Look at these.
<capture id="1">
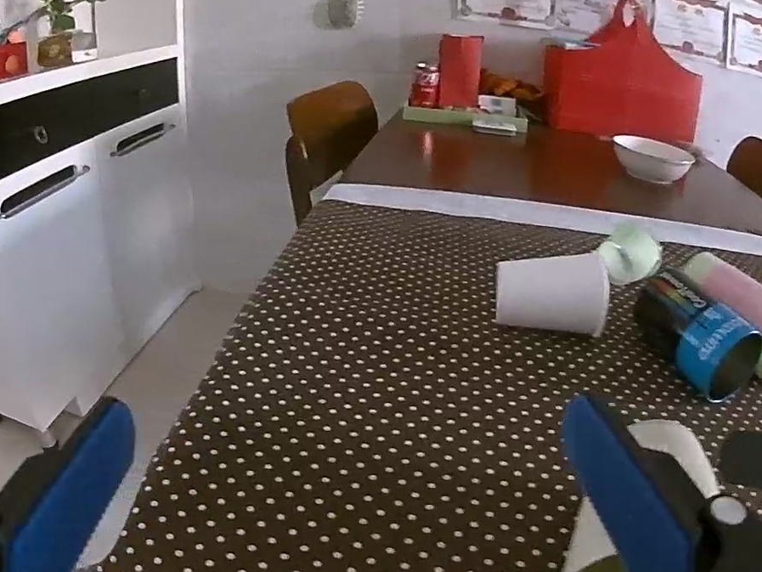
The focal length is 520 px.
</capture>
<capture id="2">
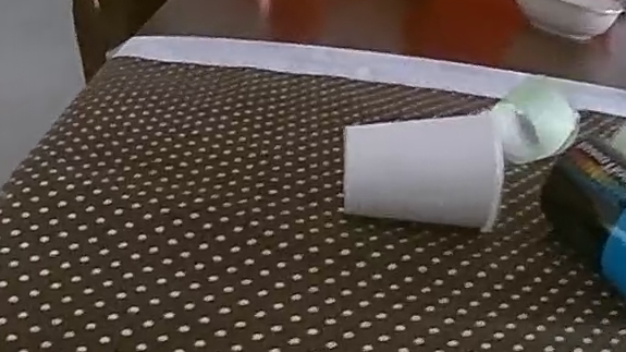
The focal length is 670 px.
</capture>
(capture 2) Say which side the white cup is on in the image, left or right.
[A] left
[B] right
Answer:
B
